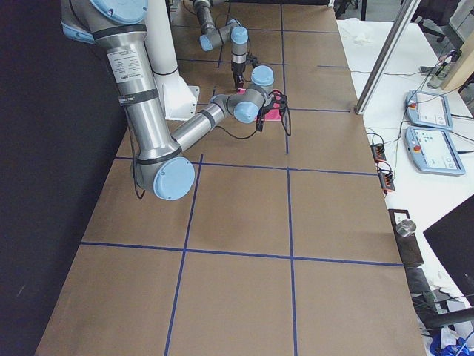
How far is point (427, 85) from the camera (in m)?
1.730
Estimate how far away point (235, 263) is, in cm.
99.5
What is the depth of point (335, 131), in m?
1.368
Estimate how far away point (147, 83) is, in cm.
63.1
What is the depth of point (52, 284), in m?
1.042
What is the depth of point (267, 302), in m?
0.921
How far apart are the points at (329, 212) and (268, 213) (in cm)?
25.1
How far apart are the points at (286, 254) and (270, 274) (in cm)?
9.4
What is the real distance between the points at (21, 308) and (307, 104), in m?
1.491
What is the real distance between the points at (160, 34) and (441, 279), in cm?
146.9
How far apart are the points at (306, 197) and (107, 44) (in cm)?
89.0
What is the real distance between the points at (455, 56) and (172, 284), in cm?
191.9
